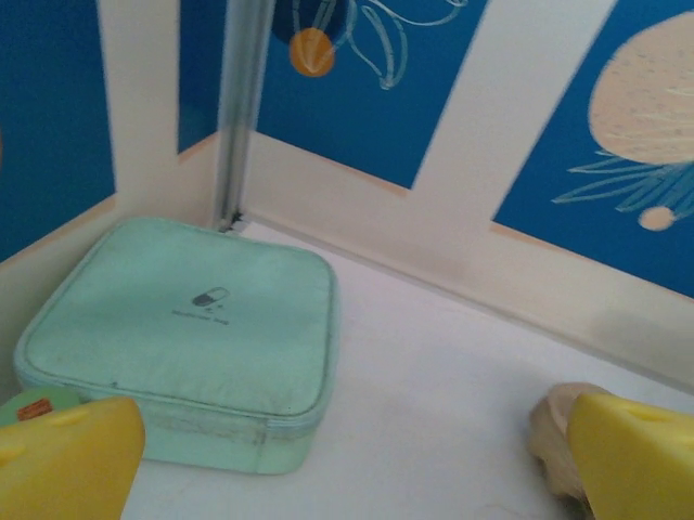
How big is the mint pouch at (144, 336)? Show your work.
True span ≈ 25.5 cm
Endpoints: (38, 314), (333, 377)
Span in pixels = √((333 - 38)² + (377 - 314)²) = 302 px
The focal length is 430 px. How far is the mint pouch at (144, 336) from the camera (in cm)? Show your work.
Depth = focal length · true span / span in pixels = 430 · 25.5 / 302 = 36.3 cm
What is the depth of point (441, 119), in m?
0.560
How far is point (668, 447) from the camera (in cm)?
6.7
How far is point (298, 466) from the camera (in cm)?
39.7
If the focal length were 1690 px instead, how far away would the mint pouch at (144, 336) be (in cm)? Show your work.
Depth = focal length · true span / span in pixels = 1690 · 25.5 / 302 = 142.7 cm
